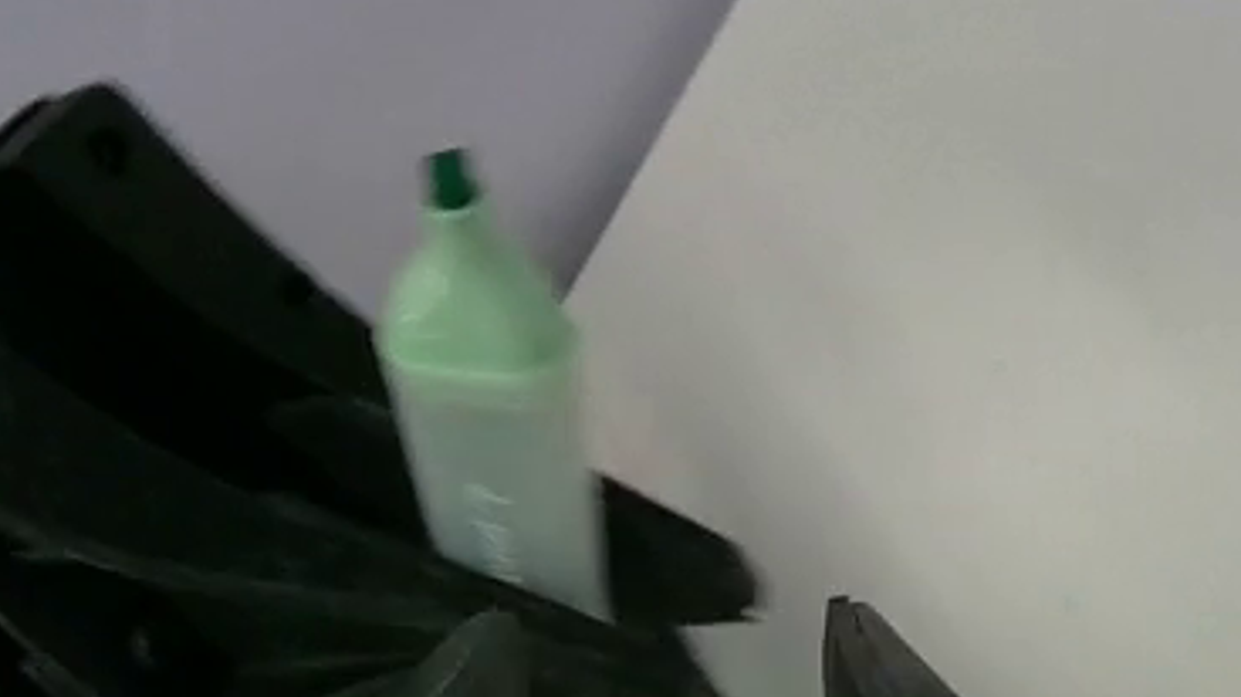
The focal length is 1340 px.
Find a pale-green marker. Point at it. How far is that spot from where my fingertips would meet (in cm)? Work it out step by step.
Where the fingertips would meet: pixel (673, 633), depth ≈ 14.9 cm
Pale-green marker: pixel (478, 340), depth ≈ 14.8 cm
Forward = object depth − fingertip depth = 14.8 − 14.9 = -0.1 cm
Right of the fingertips ≈ -2.2 cm
Down from the fingertips ≈ -3.2 cm
Distance = √(forward² + right² + down²) = √((-0.1)² + (-2.2)² + (-3.2)²) = 3.9 cm
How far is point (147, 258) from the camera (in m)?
0.189
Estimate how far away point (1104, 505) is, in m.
0.380
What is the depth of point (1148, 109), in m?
0.396
